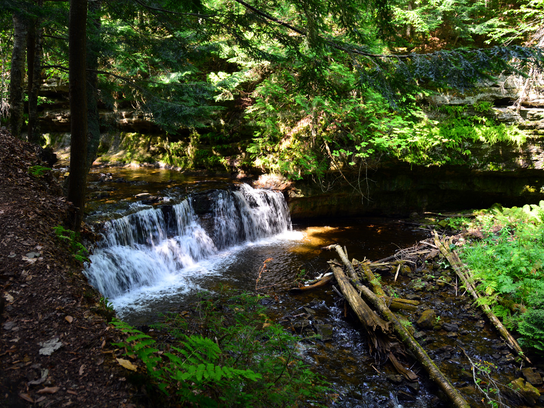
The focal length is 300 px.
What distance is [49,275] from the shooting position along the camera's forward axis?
3.22 m

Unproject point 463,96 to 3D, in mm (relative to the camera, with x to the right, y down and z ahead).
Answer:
(7452, -4157, 11271)

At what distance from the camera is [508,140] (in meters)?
10.6

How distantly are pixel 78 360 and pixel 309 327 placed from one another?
4.06m

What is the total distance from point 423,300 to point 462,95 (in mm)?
8971

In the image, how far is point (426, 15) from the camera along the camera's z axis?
1055cm

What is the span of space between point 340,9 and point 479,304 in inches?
248

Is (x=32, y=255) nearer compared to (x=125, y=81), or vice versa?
(x=32, y=255)

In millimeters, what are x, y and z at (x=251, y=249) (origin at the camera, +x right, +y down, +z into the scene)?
(-662, 1521, 9903)

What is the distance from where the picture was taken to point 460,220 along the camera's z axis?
10.8m

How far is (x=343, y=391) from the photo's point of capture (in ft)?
13.6

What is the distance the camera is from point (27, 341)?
242cm

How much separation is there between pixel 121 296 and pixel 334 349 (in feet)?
15.7

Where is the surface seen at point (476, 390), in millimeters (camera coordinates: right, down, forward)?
(2933, 2670, 4151)

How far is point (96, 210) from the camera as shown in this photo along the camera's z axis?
8.31 metres

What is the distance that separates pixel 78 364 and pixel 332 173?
10226mm

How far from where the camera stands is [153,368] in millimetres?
2389

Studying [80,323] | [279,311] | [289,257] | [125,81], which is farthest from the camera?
[289,257]

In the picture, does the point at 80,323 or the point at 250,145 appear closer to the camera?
the point at 80,323

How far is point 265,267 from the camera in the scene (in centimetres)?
833

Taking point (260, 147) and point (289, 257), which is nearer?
point (289, 257)

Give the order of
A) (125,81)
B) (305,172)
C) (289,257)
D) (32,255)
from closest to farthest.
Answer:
(32,255) → (125,81) → (289,257) → (305,172)

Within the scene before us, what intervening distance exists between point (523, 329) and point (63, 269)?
22.5 ft
